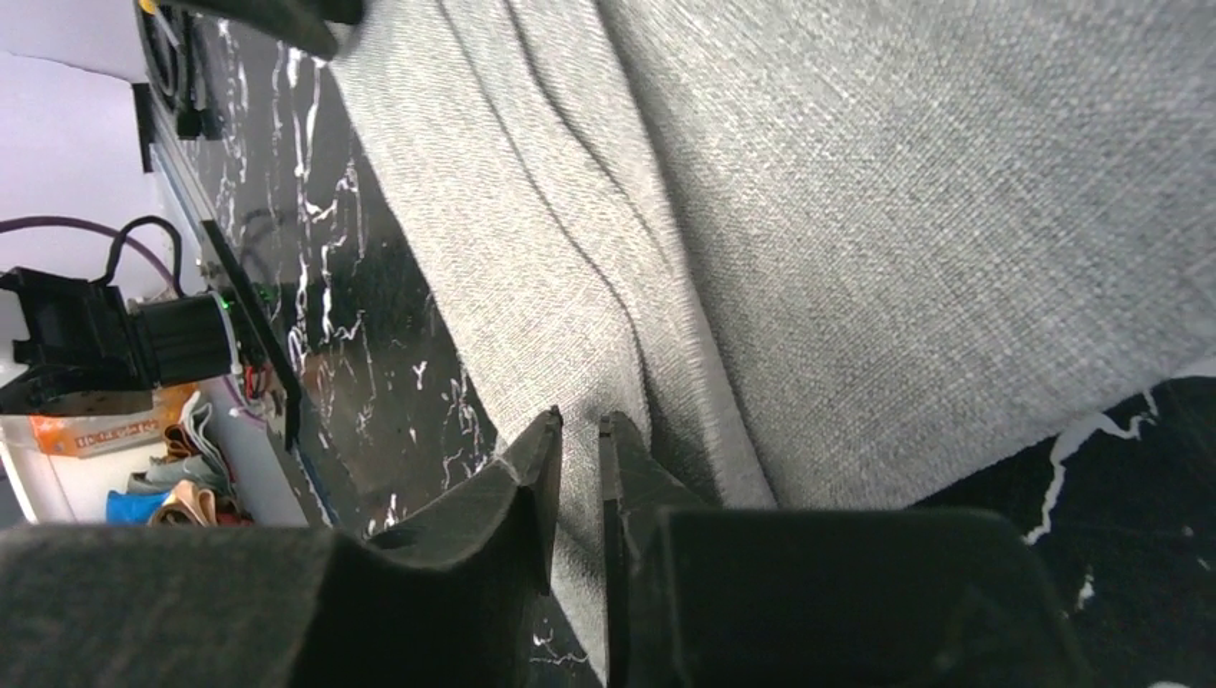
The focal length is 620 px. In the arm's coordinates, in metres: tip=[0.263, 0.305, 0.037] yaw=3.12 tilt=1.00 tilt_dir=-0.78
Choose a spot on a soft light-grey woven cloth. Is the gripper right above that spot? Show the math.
Soft light-grey woven cloth: pixel (803, 228)
Where the gripper would land: (601, 415)
Offset right in the picture ≈ 0.050 m
Offset up in the picture ≈ 0.047 m
Picture right, in the arm's axes = (cos(yaw), sin(yaw)) = (cos(3.12), sin(3.12)) = (-1.000, 0.022)
Picture up, in the arm's axes = (-sin(yaw), cos(yaw)) = (-0.022, -1.000)
Move = offset right × picture right + offset up × picture up = 0.050 × (-1.000, 0.022) + 0.047 × (-0.022, -1.000) = (-0.051, -0.046) m
Goal = tip + move = (0.263, 0.305) + (-0.051, -0.046) = (0.212, 0.259) m
Length of the move = √((-0.051)² + (-0.046)²) = 0.069 m
Lined up (within 0.02 m)? 0.069 ≥ 0.02, so no
